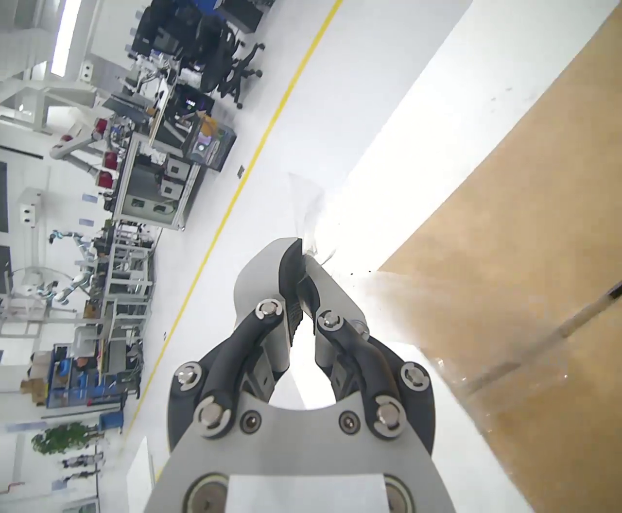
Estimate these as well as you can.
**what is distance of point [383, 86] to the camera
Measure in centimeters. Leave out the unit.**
120.7

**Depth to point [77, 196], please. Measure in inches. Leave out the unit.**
179.4

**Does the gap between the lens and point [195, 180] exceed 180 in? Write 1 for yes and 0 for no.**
0

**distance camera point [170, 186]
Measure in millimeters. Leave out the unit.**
2908

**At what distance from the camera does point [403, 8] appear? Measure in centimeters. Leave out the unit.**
117.5

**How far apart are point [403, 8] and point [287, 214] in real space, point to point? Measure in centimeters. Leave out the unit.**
135.0

